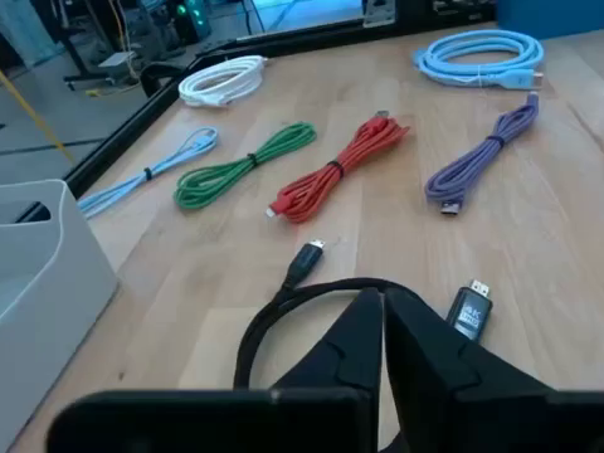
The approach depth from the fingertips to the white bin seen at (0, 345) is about 79 millimeters.
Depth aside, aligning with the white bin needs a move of 186 millimeters left and 71 millimeters down.
